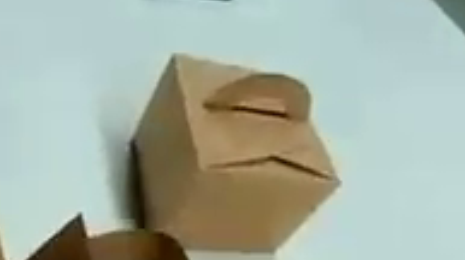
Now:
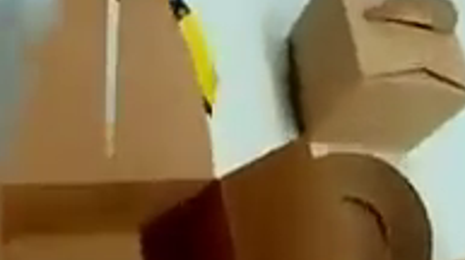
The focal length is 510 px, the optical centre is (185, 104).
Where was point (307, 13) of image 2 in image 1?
[149, 111]
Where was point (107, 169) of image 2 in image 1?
out of view
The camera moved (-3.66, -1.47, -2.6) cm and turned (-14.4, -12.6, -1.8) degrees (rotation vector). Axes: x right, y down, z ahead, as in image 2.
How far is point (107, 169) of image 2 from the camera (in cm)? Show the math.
In image 1: out of view, so can't triangulate
Depth by eye ≈ 20.8 cm
